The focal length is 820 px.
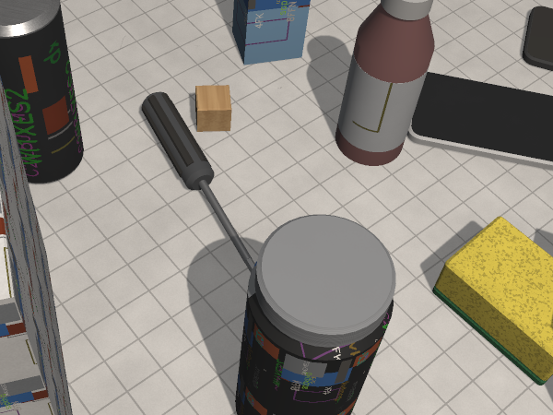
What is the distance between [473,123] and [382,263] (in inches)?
10.81

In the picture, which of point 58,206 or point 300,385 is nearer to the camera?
point 300,385

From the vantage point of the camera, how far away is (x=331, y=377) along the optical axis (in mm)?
353

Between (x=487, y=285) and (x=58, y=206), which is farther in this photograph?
(x=58, y=206)

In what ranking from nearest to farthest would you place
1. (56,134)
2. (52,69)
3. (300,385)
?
(300,385) < (52,69) < (56,134)

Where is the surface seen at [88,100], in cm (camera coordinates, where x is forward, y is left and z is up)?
(57.9, 13.4, 7.6)

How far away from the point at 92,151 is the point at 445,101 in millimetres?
255

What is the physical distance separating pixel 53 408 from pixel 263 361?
3.69 inches

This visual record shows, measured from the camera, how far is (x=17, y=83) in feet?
1.490

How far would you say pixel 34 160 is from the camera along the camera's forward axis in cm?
50.8

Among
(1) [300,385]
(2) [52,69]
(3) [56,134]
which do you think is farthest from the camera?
(3) [56,134]

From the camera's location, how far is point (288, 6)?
1.896 feet

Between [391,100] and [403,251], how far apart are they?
0.096 m

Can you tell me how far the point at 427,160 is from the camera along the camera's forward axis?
57.4cm

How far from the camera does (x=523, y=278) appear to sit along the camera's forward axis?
480mm

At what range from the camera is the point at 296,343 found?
33.8cm

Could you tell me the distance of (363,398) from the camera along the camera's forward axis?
46.4 centimetres

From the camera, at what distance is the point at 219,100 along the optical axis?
55.8 cm

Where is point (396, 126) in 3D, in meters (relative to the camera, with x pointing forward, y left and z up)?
(0.537, -0.079, 0.053)

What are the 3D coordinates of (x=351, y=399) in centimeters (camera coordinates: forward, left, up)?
(39.3, -3.6, -9.2)

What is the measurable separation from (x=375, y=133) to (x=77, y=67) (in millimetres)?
225

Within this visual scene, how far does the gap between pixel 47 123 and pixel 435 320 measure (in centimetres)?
26.3
